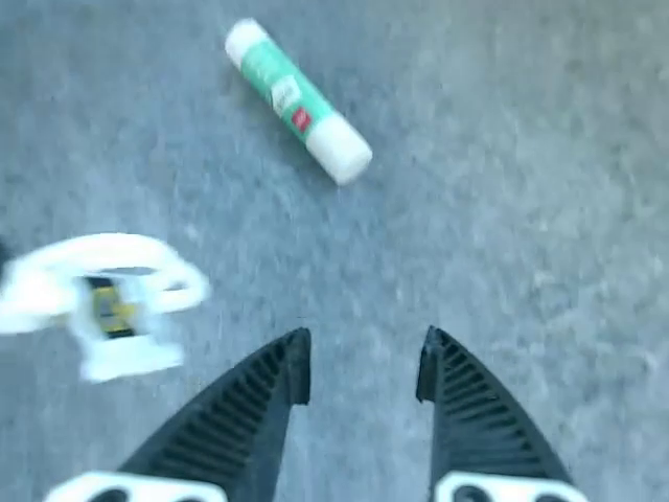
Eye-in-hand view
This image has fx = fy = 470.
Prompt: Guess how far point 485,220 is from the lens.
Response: 21.0 cm or so.

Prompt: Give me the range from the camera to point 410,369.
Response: That's 19.8 cm.

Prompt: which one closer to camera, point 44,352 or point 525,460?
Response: Pretty sure it's point 525,460.

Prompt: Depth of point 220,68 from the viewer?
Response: Estimated at 23.7 cm.

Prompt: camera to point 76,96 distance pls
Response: The depth is 23.9 cm.

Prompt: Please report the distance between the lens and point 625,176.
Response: 21.1 cm or so.

